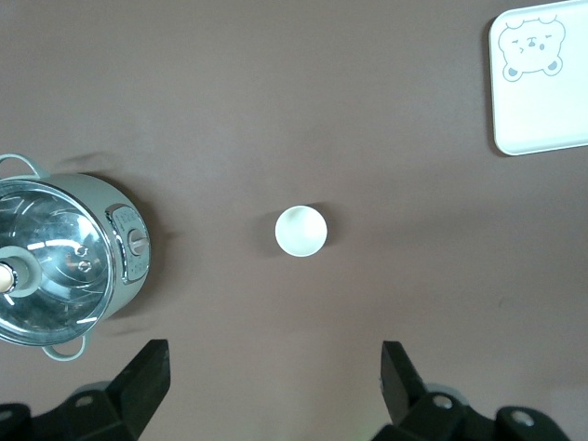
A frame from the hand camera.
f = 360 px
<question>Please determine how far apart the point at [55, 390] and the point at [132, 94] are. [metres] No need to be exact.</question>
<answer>approximately 0.57 metres</answer>
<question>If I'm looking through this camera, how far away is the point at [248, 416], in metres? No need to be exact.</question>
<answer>approximately 0.68 metres</answer>
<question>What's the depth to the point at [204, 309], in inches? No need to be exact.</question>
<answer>approximately 25 inches</answer>
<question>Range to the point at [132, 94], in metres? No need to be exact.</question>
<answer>approximately 0.59 metres</answer>
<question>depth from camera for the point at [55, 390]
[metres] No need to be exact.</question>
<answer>approximately 0.68 metres</answer>
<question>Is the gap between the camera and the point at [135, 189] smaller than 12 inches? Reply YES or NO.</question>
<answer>NO</answer>
